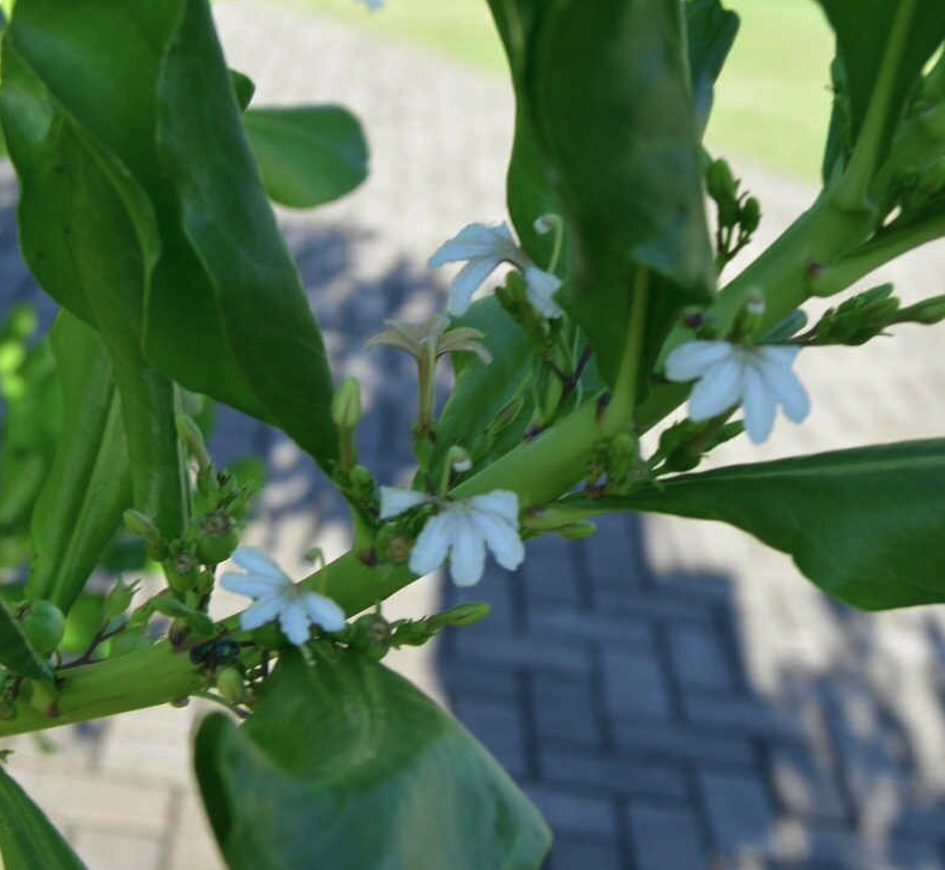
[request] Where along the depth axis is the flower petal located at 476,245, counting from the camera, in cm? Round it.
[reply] The depth is 32 centimeters.
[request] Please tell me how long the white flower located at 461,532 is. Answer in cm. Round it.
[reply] That's around 2 centimeters.
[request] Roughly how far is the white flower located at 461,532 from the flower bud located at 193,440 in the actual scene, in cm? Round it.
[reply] 6 centimeters
